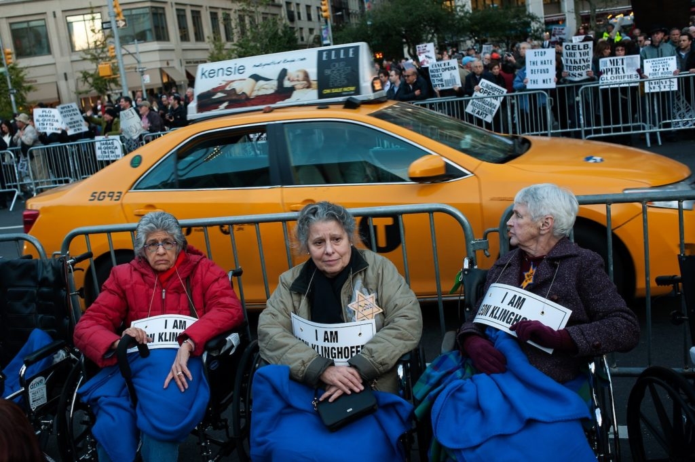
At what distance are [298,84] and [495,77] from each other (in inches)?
319

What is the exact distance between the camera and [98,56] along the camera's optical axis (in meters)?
47.4

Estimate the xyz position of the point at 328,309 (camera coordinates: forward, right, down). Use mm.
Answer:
(3877, -97, 390)

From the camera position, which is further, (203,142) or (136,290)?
(203,142)

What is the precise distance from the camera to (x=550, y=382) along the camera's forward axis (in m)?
3.27

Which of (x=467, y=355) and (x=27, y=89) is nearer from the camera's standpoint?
(x=467, y=355)

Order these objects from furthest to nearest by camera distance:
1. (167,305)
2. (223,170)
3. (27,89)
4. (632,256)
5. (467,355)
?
(27,89) → (223,170) → (632,256) → (167,305) → (467,355)

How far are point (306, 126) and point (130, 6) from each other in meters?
57.1

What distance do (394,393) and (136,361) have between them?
1.38 metres

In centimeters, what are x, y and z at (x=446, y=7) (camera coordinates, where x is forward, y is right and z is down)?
(4531, 581, -1309)

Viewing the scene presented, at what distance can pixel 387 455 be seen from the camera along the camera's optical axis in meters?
3.38

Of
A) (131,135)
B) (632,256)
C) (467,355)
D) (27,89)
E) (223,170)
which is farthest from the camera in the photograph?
(27,89)

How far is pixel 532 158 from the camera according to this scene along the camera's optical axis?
19.1 feet

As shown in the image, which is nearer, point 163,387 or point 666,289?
point 163,387

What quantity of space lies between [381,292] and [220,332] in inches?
35.5

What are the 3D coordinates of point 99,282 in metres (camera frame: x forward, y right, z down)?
(6.11, -1.96, 0.41)

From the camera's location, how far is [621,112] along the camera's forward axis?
40.8 feet

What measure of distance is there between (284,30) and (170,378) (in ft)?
163

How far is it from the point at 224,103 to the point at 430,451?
4093 mm

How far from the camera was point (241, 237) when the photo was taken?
19.0 feet

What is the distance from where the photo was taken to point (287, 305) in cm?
399

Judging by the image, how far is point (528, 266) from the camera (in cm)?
381

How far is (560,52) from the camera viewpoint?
15875mm
